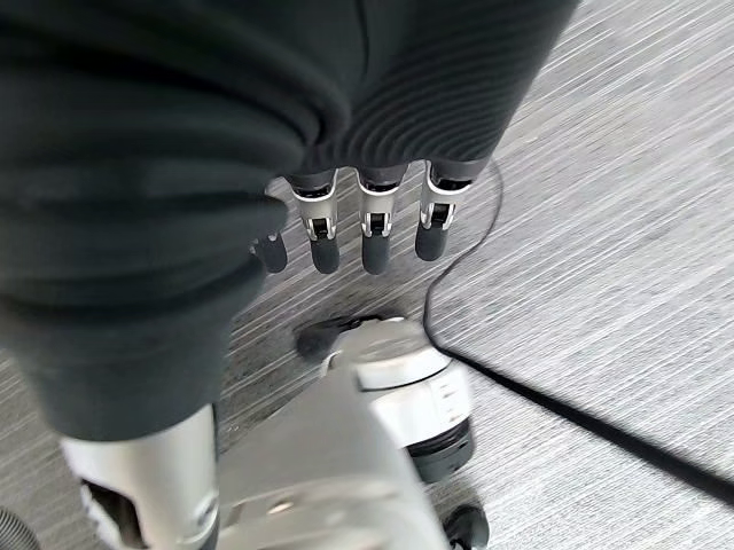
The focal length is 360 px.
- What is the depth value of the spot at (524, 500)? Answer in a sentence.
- The distance from the camera to the spot at (524, 500) is 59.9 centimeters.
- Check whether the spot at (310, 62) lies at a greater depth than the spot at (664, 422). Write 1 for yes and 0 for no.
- 0
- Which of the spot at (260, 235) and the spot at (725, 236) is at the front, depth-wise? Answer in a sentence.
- The spot at (260, 235) and the spot at (725, 236) differ in depth, and the closer of them is the spot at (260, 235).
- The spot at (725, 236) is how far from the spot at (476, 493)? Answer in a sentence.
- The segment joining the spot at (476, 493) and the spot at (725, 236) has a length of 56.7 centimeters.
